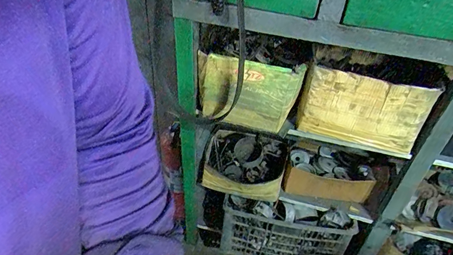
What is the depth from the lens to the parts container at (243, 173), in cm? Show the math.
Edges: (204, 153), (284, 171)
Physical span across the view ≈ 26.3 cm
Apparent span = √((284 - 204)² + (171 - 153)²) = 82 px
Focal length ≈ 320 px
Depth = focal length × physical span / apparent span = 320 × 26.3 / 82 = 102.6 cm
